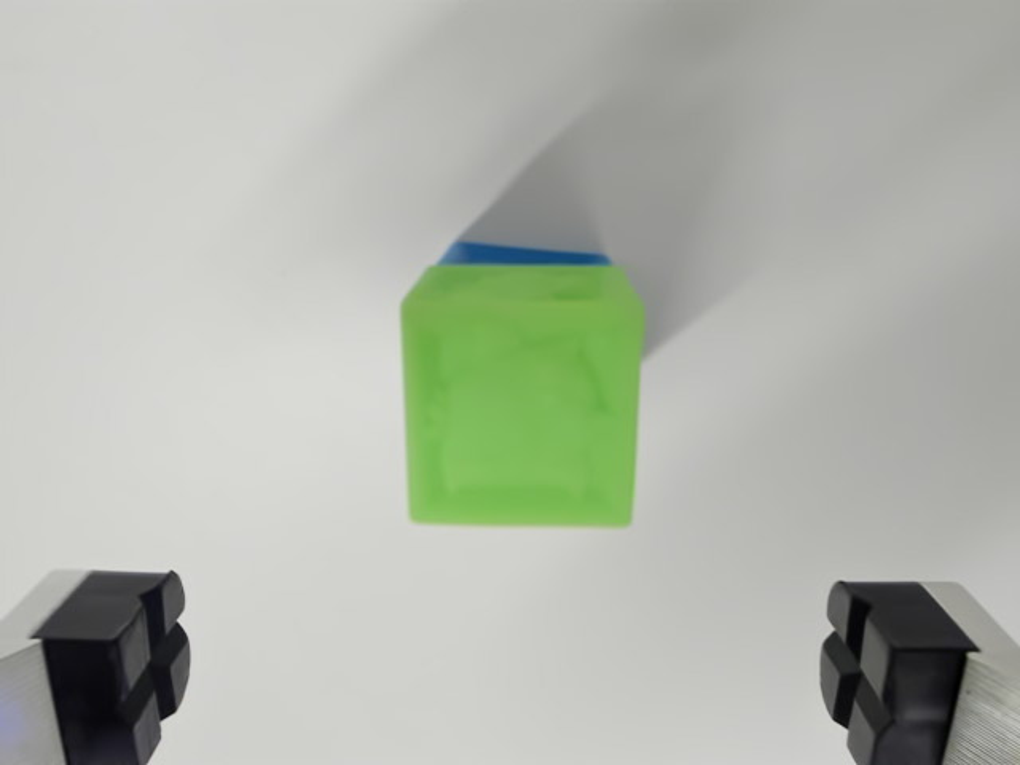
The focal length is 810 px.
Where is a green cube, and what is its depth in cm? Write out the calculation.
Pixel: (521, 354)
Endpoints: (406, 392), (638, 395)
Size in pixels = √((638 − 406)² + (395 − 392)²) = 232 px
Physical size ≈ 5.2 cm
Depth = focal length × physical size / size in pixels = 810 × 5.2 / 232 = 18.2 cm
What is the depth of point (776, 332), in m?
0.282
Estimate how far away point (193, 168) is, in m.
0.266
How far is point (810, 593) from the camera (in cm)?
31.5
